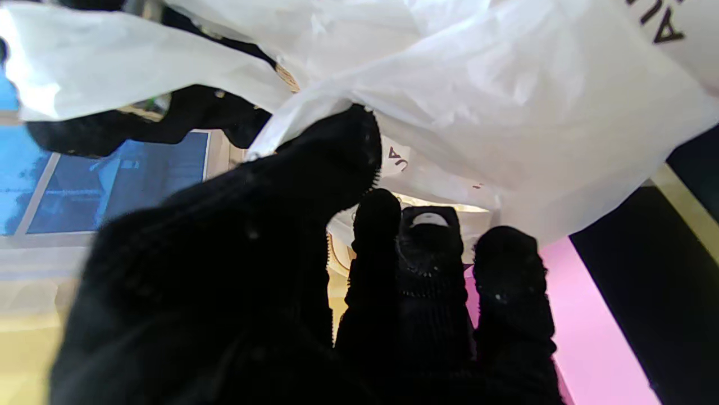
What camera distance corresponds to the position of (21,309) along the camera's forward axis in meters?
0.372

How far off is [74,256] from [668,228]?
2.024ft

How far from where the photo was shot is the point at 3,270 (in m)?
0.393

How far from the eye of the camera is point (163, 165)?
562 mm

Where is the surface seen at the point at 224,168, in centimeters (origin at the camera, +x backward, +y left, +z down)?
(-58.1, 25.0, -7.4)

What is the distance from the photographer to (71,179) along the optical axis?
19.82 inches

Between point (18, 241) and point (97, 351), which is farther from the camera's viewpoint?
point (18, 241)

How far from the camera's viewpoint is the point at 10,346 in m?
0.347

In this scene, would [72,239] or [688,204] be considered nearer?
[688,204]

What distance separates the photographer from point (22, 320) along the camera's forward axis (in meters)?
0.365

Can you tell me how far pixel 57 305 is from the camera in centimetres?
38.3

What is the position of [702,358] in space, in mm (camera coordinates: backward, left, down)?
(-111, -130, 56)

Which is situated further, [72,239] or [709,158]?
[72,239]

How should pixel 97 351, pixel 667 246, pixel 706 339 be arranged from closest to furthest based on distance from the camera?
pixel 97 351
pixel 706 339
pixel 667 246

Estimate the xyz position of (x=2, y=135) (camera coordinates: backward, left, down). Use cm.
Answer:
(-53.4, 63.2, -12.9)

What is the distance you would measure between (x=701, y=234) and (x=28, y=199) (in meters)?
0.744

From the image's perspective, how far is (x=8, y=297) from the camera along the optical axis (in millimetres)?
376

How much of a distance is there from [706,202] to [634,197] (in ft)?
0.100

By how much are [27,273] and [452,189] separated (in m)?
0.555

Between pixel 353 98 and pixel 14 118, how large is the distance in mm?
810

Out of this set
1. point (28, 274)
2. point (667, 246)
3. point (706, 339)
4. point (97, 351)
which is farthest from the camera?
point (28, 274)

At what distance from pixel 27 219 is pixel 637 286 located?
2.236 feet

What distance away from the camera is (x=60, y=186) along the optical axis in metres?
0.491
